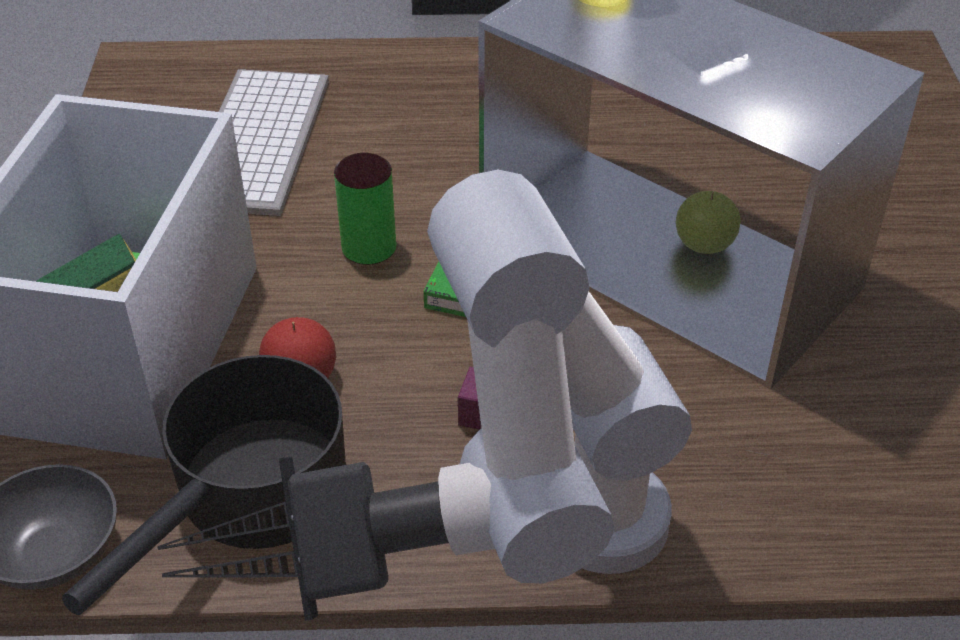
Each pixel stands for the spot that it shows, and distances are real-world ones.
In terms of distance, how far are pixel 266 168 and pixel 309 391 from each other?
0.442 metres

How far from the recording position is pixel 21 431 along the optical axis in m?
1.318

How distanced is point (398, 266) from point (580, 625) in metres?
0.983

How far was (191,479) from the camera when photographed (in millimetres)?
1172

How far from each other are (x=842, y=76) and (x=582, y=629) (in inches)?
49.36

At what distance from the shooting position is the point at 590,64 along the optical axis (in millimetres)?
1299

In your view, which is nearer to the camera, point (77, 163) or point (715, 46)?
point (715, 46)

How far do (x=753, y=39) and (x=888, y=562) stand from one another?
1.793 ft

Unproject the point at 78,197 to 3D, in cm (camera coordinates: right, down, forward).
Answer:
(-45.6, -13.9, 145.2)

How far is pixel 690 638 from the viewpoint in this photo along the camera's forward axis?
2228mm

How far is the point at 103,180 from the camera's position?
1451mm

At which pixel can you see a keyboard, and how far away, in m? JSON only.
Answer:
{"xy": [272, 131], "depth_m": 1.692}

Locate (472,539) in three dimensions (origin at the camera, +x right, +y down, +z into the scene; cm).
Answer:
(-0.6, 17.1, 99.3)

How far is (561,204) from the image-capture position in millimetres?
1590

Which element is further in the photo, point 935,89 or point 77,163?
point 935,89

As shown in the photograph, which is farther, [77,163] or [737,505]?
[77,163]

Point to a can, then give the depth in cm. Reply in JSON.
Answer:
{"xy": [365, 208], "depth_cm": 145.6}

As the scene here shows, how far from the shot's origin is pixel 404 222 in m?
1.577

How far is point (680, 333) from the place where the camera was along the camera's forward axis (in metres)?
1.424
